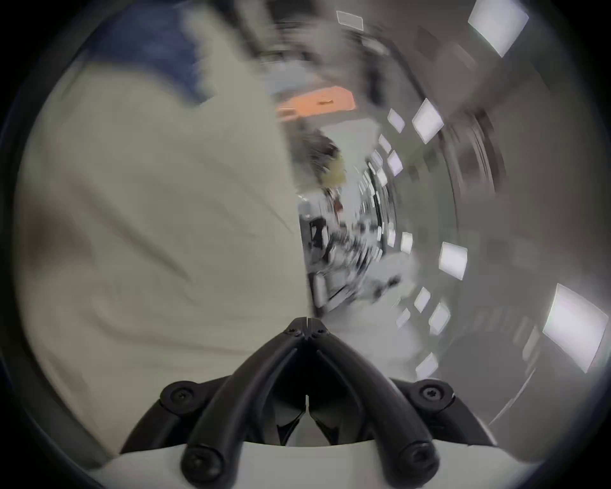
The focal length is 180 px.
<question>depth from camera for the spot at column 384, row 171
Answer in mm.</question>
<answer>Maybe 7396 millimeters.</answer>
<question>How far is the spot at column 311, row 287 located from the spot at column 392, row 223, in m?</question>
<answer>Somewhere around 6.412 meters.</answer>
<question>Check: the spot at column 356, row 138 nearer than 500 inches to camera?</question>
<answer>Yes.</answer>
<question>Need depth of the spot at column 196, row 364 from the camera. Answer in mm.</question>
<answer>The depth is 210 millimeters.</answer>
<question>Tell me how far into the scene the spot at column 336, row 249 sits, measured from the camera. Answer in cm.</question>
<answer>It's 551.8 centimeters away.</answer>
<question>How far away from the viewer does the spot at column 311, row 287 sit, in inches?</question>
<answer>It's 103.4 inches away.</answer>
